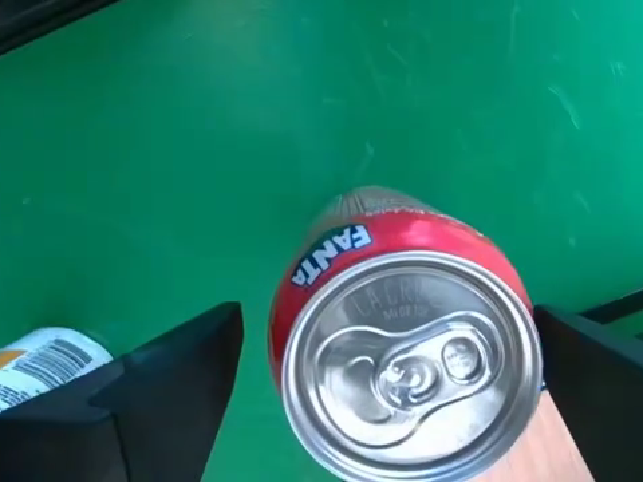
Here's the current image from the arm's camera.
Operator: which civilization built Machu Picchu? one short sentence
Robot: The Inca built Machu Picchu.
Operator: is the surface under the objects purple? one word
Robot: No
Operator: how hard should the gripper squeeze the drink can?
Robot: Lightly, to avoid denting it
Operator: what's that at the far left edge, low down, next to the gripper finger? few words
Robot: White cylindrical item with a barcode
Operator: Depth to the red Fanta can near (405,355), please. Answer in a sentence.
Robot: Along the camera's viewing axis, the red Fanta can near (405,355) is 8.8 cm out.
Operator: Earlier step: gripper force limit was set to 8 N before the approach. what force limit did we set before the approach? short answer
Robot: 8 N
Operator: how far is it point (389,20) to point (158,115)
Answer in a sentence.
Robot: Taking depth into account, point (389,20) and point (158,115) are 11.0 cm apart.
